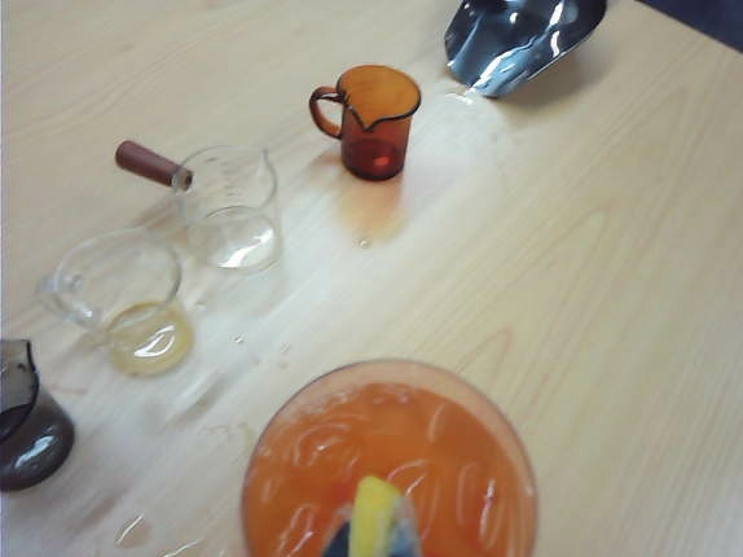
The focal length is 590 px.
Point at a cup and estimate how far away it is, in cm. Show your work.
Pixel: (378, 96)
Endpoints: (344, 73), (404, 159)
Apparent size = √((404 − 344)² + (159 − 73)²) = 105 px
True size ≈ 7.2 cm
Distance from the camera = focal length × true size / apparent size = 590 × 7.2 / 105 = 40.5 cm
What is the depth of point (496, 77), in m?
0.52
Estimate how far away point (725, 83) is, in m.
0.59
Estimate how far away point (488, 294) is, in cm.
40.6
